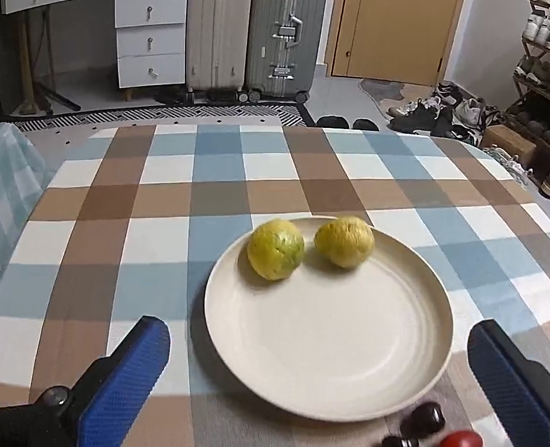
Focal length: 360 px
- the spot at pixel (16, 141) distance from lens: 81.5 cm
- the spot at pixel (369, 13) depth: 231.3 cm
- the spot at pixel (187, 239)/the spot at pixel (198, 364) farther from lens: The spot at pixel (187, 239)
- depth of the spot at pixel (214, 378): 27.1 cm
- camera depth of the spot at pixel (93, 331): 28.9 cm
